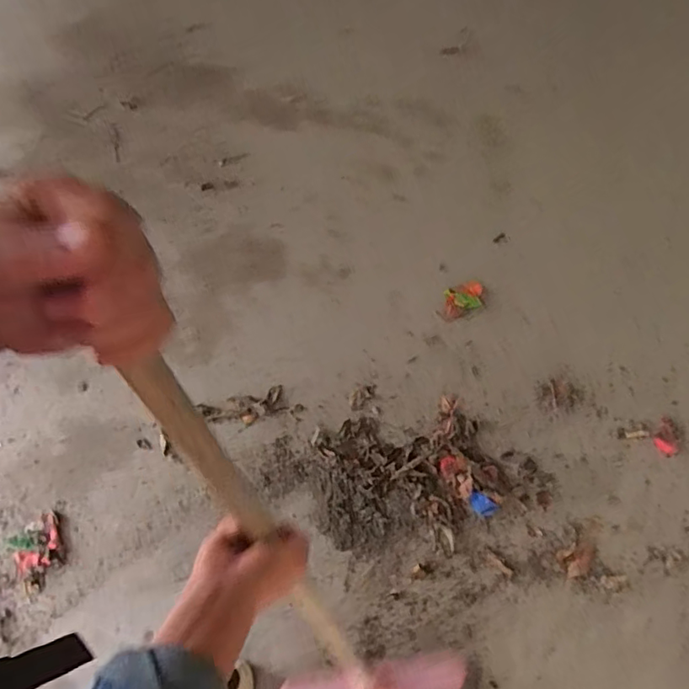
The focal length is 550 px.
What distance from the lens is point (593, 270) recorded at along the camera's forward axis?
59.09 inches

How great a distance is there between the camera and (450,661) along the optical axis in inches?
37.41

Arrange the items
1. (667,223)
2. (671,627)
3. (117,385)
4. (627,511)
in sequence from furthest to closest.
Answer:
(667,223), (117,385), (627,511), (671,627)

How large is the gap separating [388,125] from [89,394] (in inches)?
43.96

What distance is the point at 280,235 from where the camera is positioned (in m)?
1.609

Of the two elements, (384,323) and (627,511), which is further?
(384,323)

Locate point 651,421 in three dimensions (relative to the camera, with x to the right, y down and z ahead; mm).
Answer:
(695, 174, 1246)

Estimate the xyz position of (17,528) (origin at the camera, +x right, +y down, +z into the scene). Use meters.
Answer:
(-0.703, 0.395, 1.195)

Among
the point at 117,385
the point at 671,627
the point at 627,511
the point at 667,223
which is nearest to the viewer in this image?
the point at 671,627

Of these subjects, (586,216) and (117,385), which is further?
(586,216)

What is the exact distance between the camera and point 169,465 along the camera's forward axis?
1.244 metres

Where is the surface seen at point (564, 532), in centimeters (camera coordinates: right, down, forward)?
(45.2, 38.6, 112.9)

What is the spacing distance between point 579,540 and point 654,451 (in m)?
0.267

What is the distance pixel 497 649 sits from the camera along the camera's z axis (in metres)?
1.027

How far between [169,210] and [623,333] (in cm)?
129.0

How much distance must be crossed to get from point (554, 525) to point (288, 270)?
916 millimetres

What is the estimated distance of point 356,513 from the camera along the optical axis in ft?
3.833

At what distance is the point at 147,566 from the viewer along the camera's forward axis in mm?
1140

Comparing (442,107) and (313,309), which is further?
(442,107)

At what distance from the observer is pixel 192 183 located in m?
1.636

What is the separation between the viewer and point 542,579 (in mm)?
1086

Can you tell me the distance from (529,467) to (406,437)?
0.273 meters

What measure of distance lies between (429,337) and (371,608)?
63.4 cm
